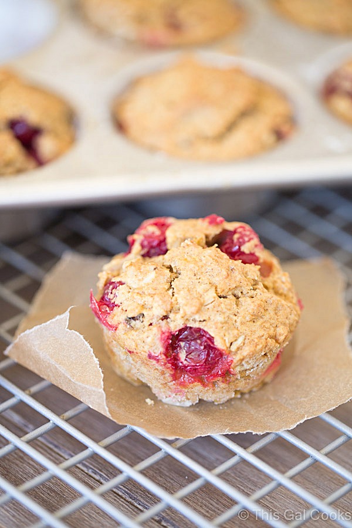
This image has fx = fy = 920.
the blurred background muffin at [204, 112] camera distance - 391 millimetres
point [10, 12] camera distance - 470 millimetres
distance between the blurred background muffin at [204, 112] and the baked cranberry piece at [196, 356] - 150 millimetres
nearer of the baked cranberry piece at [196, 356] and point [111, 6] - the baked cranberry piece at [196, 356]
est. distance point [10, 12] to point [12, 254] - 160 millimetres
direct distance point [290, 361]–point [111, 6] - 226 millimetres
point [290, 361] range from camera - 301 millimetres
